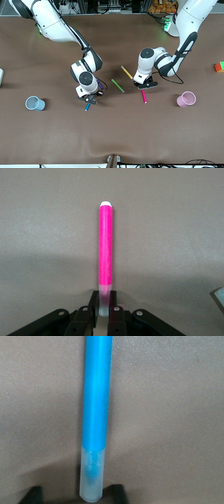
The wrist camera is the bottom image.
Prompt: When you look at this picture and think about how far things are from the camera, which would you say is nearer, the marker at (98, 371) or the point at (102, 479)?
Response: The marker at (98, 371).

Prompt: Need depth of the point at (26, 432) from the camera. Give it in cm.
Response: 13.7 cm.

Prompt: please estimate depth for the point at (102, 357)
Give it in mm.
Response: 122 mm.

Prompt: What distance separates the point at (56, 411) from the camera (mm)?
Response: 137 mm.

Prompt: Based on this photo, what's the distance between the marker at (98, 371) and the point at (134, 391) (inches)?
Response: 1.2 in.

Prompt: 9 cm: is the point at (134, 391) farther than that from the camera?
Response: Yep.

